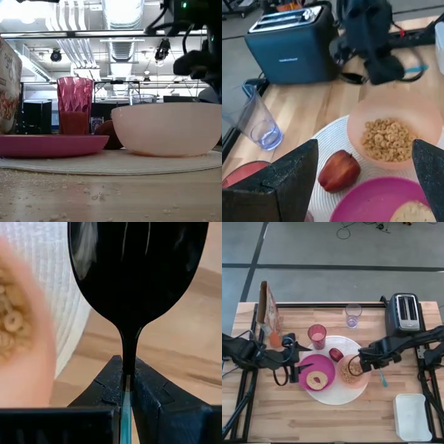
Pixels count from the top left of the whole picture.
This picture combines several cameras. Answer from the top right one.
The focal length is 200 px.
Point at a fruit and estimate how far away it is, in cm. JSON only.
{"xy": [338, 171], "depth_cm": 33.7}
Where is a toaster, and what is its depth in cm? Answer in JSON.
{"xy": [293, 42], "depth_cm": 50.2}
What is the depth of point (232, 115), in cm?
37.0
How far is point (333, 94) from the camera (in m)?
0.560
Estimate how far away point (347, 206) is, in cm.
32.9
